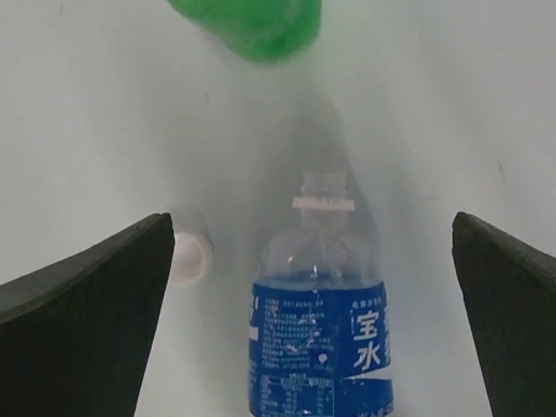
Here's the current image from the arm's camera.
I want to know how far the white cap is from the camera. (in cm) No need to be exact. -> Roughly 29 cm.
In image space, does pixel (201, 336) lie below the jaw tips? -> Yes.
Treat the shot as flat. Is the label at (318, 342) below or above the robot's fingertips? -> In the shot, the label at (318, 342) is below the robot's fingertips.
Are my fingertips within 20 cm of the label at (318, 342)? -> Yes
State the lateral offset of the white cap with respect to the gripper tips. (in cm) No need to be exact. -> Best guess: 7 cm left.
